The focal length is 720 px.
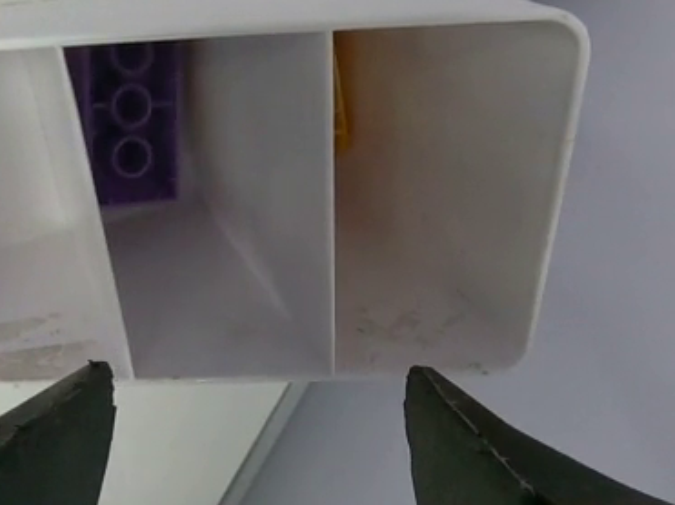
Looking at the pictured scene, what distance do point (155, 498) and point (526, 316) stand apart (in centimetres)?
23.9

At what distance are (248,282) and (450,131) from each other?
7.6 centimetres

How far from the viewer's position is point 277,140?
18.3 cm

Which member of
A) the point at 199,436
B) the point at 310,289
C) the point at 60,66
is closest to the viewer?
the point at 60,66

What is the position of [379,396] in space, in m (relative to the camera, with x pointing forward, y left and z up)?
(0.360, -0.021, -0.073)

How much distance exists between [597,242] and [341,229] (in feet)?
0.351

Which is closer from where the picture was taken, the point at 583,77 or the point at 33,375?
the point at 583,77

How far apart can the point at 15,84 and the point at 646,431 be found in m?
0.245

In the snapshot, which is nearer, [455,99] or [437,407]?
[437,407]

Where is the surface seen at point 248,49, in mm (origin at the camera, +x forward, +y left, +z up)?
(184, 23, 52)

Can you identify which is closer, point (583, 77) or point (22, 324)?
point (583, 77)

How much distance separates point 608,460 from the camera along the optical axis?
26.5 cm

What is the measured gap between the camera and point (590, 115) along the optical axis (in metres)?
0.303

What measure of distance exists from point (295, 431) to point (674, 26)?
0.870 feet

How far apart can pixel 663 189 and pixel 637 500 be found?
0.709 ft

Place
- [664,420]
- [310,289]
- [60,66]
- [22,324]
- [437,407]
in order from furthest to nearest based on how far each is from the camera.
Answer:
[664,420]
[22,324]
[310,289]
[60,66]
[437,407]

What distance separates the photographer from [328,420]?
1.263ft

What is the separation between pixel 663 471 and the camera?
0.819 ft

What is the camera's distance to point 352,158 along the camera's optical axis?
0.251 m

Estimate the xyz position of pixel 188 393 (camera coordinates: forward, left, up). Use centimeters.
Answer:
(32.4, 6.9, -6.5)

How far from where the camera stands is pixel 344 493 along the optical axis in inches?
14.36

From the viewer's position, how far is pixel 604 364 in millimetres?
275

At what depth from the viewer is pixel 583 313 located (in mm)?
286
